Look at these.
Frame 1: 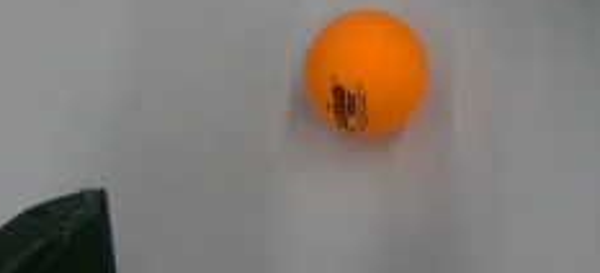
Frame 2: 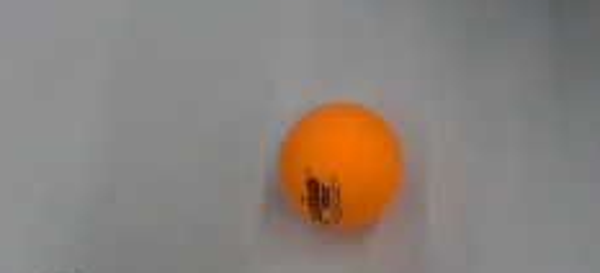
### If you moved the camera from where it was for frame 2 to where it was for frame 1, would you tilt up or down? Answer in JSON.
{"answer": "down"}

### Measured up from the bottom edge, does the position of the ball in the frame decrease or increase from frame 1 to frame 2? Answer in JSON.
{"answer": "decrease"}

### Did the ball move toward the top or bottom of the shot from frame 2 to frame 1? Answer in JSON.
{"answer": "top"}

